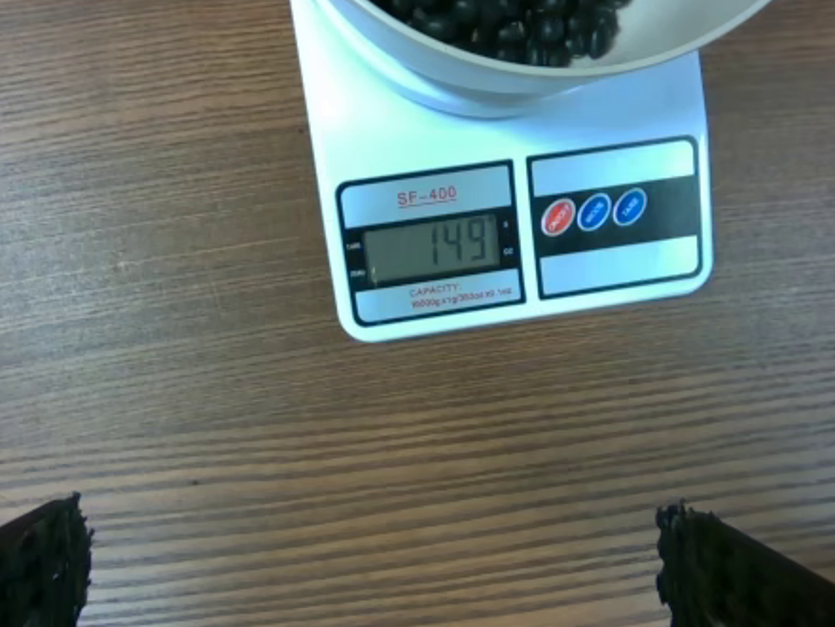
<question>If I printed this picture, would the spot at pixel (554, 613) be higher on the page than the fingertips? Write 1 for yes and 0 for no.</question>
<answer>0</answer>
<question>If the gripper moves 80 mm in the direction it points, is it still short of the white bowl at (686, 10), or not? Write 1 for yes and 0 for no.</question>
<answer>1</answer>
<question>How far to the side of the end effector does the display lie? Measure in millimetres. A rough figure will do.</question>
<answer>right by 15</answer>
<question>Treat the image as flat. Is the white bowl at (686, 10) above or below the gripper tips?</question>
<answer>above</answer>
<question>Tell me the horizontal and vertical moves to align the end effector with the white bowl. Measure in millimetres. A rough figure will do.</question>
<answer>right by 92 and up by 76</answer>
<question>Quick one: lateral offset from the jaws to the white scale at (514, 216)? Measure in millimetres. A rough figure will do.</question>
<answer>right by 49</answer>
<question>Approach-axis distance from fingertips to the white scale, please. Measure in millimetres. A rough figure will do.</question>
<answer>160</answer>
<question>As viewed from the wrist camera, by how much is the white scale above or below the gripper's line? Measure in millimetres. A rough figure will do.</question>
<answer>up by 4</answer>
